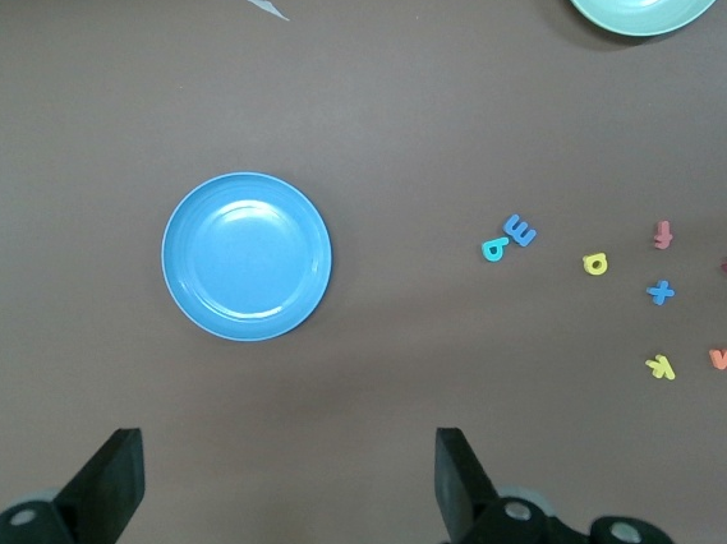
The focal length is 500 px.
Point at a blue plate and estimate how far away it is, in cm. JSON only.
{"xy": [245, 245], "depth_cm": 59.3}
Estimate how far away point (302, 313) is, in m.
0.58
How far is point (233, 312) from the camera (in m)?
0.60
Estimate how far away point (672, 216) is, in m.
0.59
